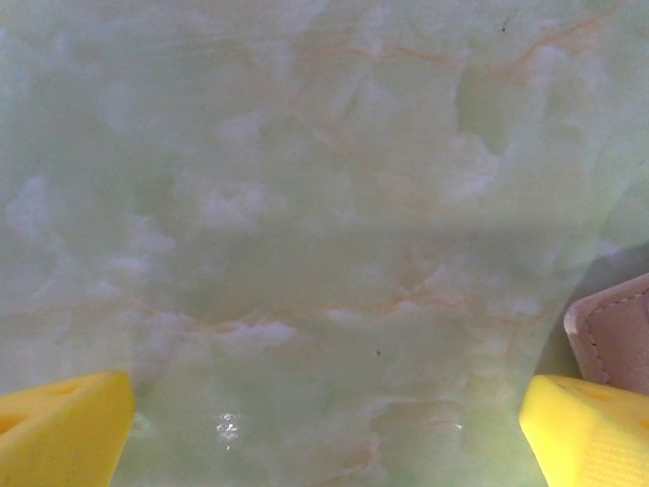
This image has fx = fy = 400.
### Depth to the desk at pixel 304,203, please. Tell me briefly.
94 millimeters from the camera.

### Pixel 422,35 is how far from the camera? Tell me briefly.
Its depth is about 92 millimeters.

### Depth to pixel 397,363, please. Tell me briefly.
Maybe 94 millimeters.

### Pixel 397,363 to the desk at pixel 304,203, how far? Tell me briefly.
About 44 millimeters.

### Between pixel 114,467 and pixel 422,35, what's the distance? Tell me briefly.
Around 121 millimeters.

### Need depth of pixel 114,467 from the camera. Tell me briefly.
Roughly 88 millimeters.

